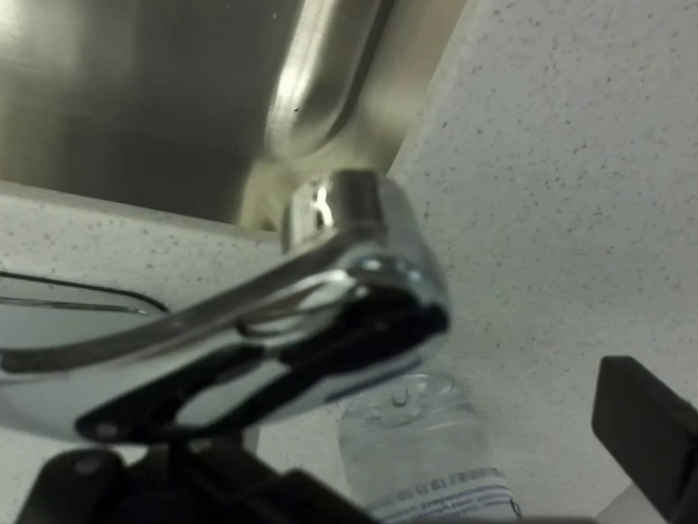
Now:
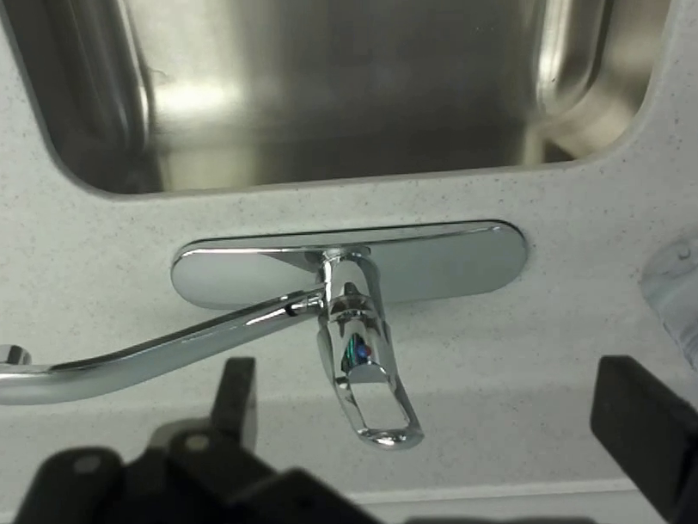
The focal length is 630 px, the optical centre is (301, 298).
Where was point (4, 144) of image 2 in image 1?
out of view
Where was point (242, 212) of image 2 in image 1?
out of view
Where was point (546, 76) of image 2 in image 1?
[285, 100]
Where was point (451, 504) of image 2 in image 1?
out of view
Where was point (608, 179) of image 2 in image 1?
hidden
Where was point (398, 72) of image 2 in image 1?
[75, 21]
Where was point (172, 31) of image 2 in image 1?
out of view
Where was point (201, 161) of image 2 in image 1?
out of view
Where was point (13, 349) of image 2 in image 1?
out of view
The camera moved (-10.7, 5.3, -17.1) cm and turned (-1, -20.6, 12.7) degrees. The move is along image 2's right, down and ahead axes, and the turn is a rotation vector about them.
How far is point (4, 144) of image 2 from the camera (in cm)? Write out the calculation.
In image 1: out of view, so can't triangulate
Depth ≈ 40.3 cm
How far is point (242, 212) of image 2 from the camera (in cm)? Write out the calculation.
In image 1: out of view, so can't triangulate
Depth ≈ 43.6 cm
